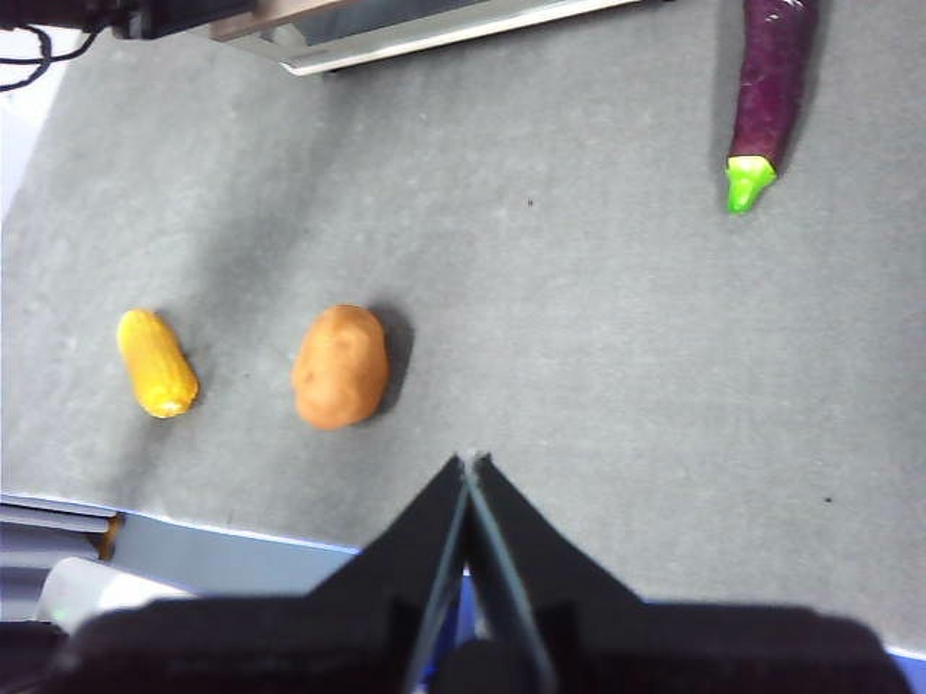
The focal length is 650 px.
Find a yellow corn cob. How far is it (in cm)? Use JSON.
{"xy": [162, 376], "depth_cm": 54.8}
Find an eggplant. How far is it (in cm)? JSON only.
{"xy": [779, 25], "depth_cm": 37.8}
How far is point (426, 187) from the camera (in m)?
0.523
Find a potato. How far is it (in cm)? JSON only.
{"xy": [342, 362], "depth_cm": 43.9}
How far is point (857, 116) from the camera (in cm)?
38.0
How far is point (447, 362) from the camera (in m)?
0.461
